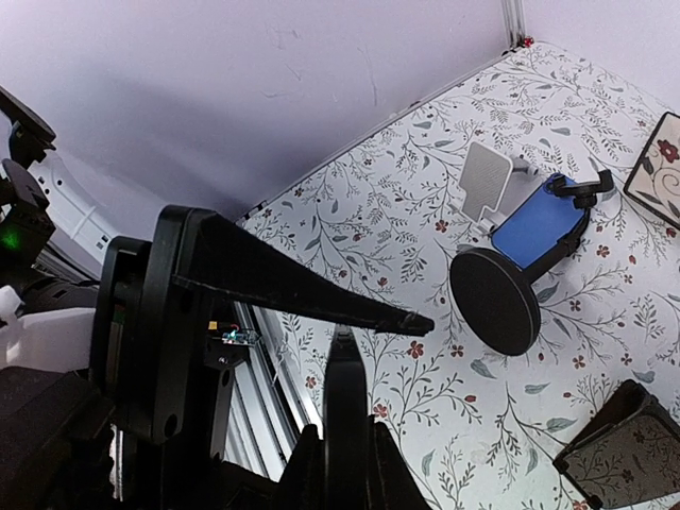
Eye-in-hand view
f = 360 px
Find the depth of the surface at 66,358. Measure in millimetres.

97

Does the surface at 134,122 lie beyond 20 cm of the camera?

Yes

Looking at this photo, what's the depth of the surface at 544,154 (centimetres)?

44.3

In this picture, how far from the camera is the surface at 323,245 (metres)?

0.510

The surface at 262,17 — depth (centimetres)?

45.6

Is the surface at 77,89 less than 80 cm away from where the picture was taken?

Yes

